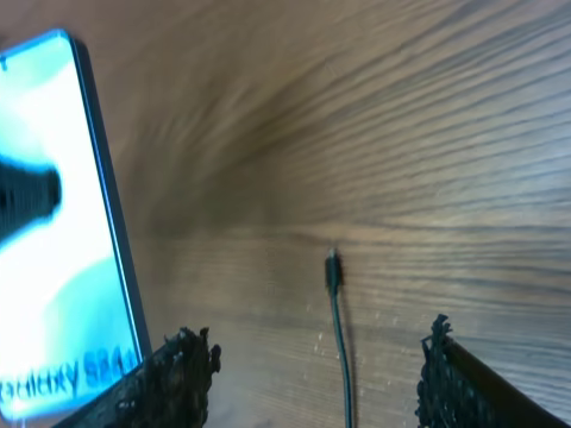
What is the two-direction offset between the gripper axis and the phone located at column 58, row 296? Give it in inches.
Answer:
Move the gripper 4.2in to the left and 1.0in down.
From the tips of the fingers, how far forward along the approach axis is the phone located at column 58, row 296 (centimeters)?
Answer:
5.5cm.
